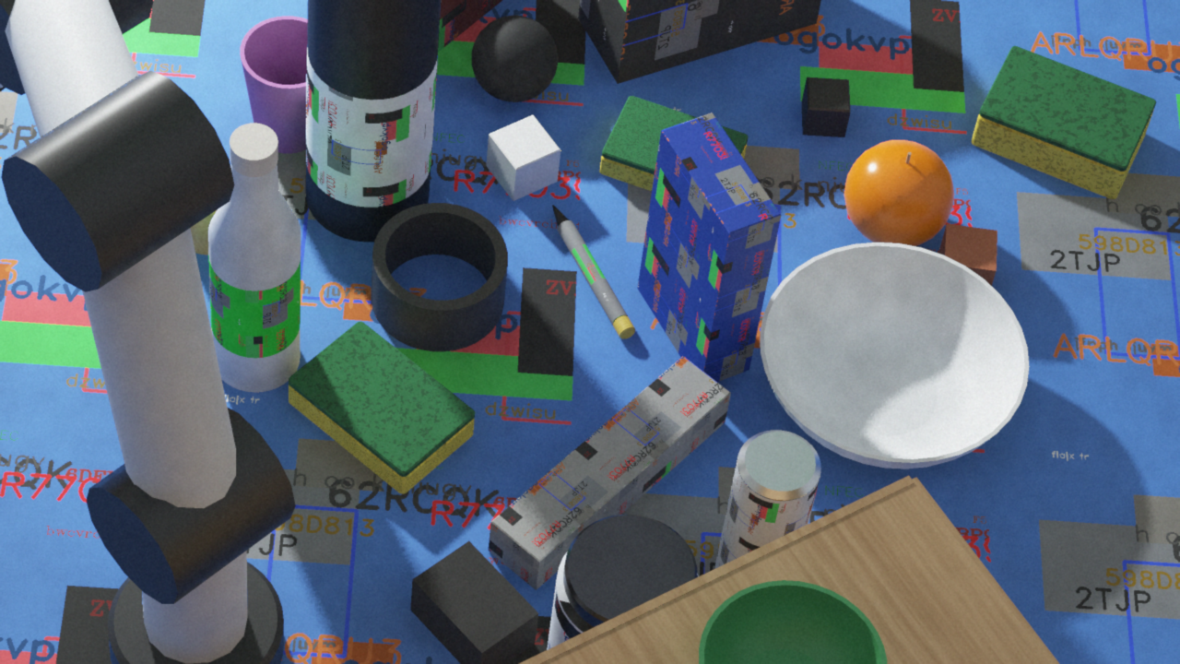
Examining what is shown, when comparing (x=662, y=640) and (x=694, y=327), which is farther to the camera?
(x=694, y=327)

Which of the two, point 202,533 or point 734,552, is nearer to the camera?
point 202,533

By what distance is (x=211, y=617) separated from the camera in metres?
1.934

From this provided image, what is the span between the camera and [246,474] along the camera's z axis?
1859 mm

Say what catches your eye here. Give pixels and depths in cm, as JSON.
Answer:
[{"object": "bowl", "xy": [893, 354], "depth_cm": 219.8}, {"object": "sponge", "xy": [1063, 122], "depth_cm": 229.0}]

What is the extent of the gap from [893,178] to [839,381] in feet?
0.491

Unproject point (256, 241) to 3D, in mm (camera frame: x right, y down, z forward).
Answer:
(-214, -58, 2018)

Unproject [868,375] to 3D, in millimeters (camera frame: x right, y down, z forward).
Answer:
(193, 30, 2185)

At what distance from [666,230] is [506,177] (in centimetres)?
16.8

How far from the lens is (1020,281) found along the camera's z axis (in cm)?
225.0

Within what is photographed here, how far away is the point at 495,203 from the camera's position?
225.4 cm

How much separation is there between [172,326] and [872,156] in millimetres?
659

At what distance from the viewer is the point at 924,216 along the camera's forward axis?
7.253 feet

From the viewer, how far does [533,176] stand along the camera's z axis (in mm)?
2246

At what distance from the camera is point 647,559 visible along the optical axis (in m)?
1.950

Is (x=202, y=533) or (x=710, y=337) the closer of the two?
(x=202, y=533)

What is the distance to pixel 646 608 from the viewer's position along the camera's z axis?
5.569 ft

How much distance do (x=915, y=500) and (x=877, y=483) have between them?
0.384 meters
